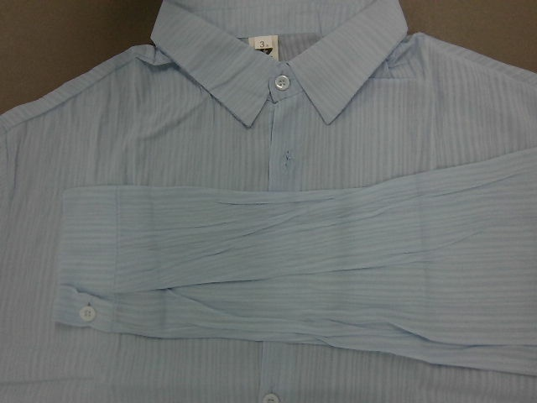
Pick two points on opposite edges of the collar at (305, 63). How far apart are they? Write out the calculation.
Physical size: about 17.2 cm
Edges: (176, 63), (380, 63)
Size in pixels = 380 - 176 = 204 px
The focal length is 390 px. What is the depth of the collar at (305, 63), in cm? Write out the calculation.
Distance from the camera = focal length * physical size / size in pixels = 390 * 17.2 / 204 = 32.9 cm
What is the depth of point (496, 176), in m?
0.305
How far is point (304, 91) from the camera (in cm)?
32.9
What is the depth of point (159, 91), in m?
0.342
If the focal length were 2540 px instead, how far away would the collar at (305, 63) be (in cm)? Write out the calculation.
Distance from the camera = focal length * physical size / size in pixels = 2540 * 17.2 / 204 = 214.2 cm
